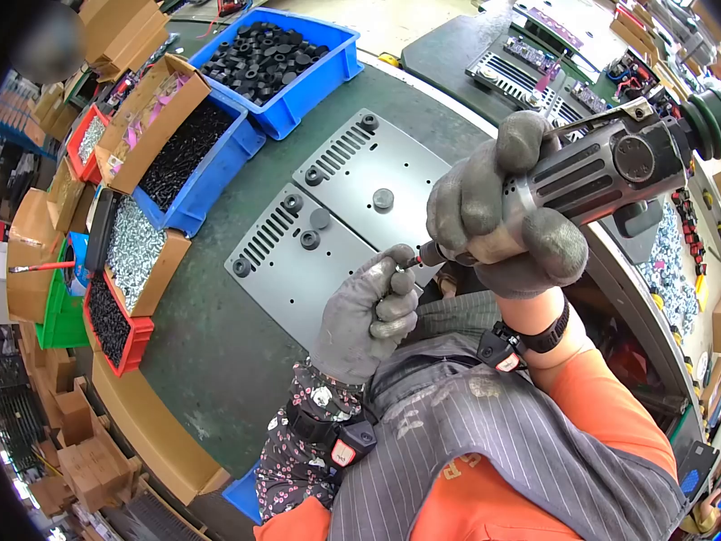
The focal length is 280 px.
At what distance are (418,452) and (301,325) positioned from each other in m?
0.205

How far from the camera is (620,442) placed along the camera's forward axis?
113mm

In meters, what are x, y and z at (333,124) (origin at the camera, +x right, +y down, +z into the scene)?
(-0.045, -0.222, 0.380)

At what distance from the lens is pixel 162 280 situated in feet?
1.210

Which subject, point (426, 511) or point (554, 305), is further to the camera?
point (554, 305)

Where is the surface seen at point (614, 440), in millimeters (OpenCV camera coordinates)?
(205, 140, 119)

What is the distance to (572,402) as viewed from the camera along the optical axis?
192 mm

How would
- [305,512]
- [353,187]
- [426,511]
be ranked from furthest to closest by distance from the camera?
[353,187], [305,512], [426,511]

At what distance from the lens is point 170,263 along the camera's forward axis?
0.365 meters

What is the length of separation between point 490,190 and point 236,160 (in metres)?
0.377

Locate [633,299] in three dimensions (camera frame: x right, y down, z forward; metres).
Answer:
(0.512, 0.051, 0.327)

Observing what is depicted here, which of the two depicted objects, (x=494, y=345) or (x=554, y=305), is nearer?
(x=554, y=305)

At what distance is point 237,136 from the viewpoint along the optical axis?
0.327m

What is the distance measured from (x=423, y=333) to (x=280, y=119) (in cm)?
45.3

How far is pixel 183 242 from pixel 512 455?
19.41 inches

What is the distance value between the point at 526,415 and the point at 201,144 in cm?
57.0

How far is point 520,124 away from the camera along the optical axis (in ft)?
0.321

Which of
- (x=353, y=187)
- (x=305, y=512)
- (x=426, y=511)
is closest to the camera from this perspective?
(x=426, y=511)

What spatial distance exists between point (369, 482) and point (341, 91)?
0.523 metres

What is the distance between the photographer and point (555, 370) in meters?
0.237

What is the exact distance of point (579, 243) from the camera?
0.299ft

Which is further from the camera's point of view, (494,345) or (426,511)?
(494,345)

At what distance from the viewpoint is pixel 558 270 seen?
99mm
